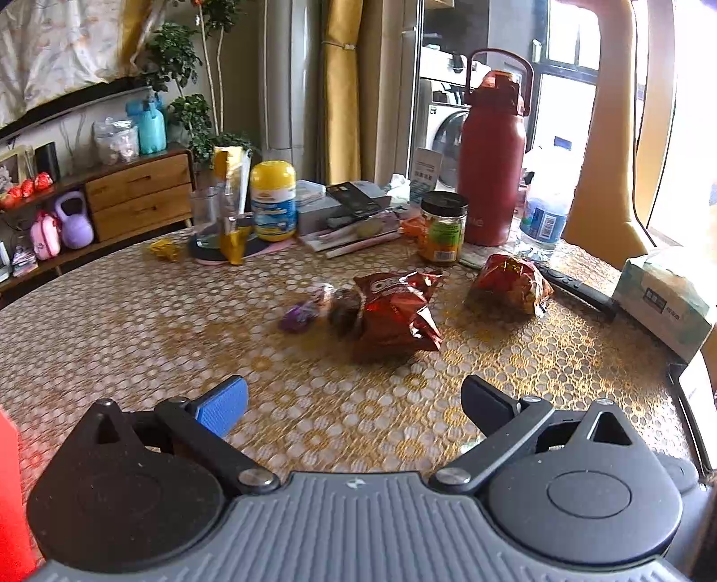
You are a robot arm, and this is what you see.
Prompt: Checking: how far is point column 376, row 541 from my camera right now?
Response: In camera coordinates, point column 376, row 541 has a depth of 4.3 centimetres.

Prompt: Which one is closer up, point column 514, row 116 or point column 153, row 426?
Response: In this photo, of point column 514, row 116 and point column 153, row 426, the one closer to the camera is point column 153, row 426.

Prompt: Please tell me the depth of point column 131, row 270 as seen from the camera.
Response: Point column 131, row 270 appears at a camera distance of 39.8 centimetres.

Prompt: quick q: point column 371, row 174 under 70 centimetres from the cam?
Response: no

